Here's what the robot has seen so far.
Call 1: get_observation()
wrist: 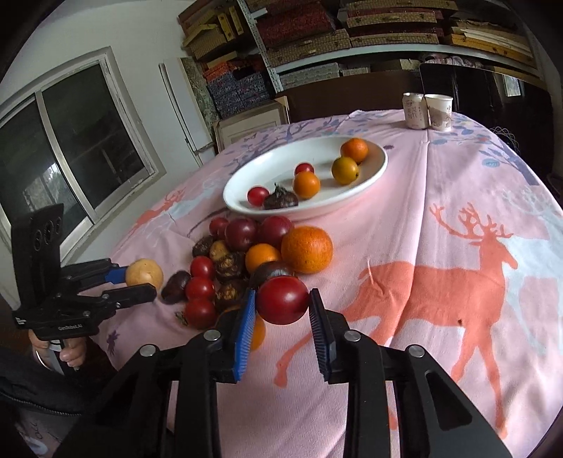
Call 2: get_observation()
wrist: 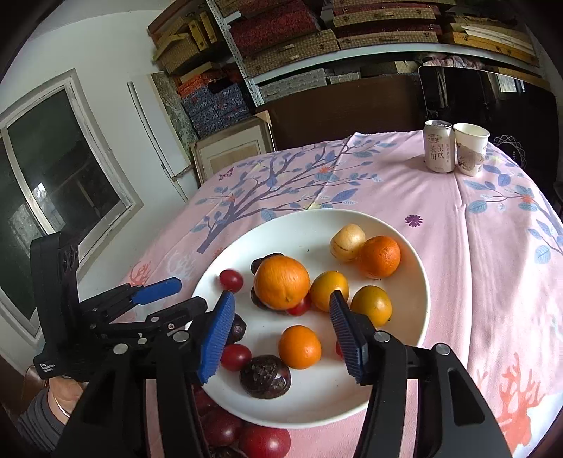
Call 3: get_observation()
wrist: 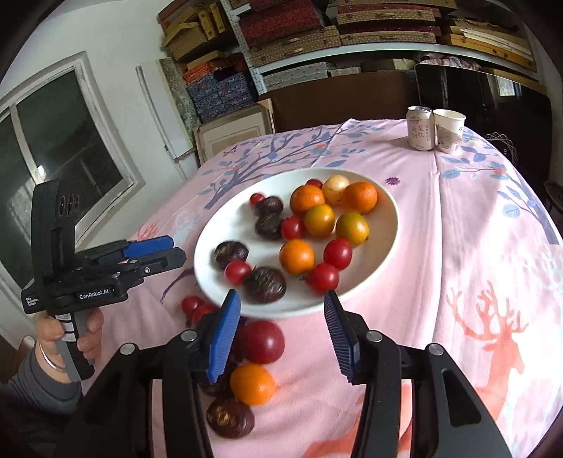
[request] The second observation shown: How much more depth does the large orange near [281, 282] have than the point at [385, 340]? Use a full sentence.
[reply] The large orange near [281, 282] is farther from the camera than the point at [385, 340] by 0.098 m.
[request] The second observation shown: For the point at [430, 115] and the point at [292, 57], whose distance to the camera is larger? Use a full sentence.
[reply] Of the pair the point at [430, 115] and the point at [292, 57], the one farther out is the point at [292, 57].
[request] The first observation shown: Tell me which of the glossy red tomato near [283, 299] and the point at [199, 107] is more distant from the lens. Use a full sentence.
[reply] Of the glossy red tomato near [283, 299] and the point at [199, 107], the one farther from the camera is the point at [199, 107].
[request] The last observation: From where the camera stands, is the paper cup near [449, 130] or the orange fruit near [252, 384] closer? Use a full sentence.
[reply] Between the paper cup near [449, 130] and the orange fruit near [252, 384], the one that comes first in depth is the orange fruit.
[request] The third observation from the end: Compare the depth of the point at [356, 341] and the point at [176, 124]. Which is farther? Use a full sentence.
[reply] Between the point at [356, 341] and the point at [176, 124], the one lying at greater depth is the point at [176, 124].
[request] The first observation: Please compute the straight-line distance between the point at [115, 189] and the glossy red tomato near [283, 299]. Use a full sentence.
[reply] Measured point to point, the point at [115, 189] and the glossy red tomato near [283, 299] are 1.529 m apart.
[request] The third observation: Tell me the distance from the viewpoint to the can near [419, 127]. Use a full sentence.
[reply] The distance between the camera and the can near [419, 127] comes out to 0.332 m.
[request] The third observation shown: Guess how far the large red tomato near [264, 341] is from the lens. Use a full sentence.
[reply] The range from the camera to the large red tomato near [264, 341] is 0.159 m.
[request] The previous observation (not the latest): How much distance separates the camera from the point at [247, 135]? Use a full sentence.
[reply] From where the picture was taken, the point at [247, 135] is about 1.196 m away.
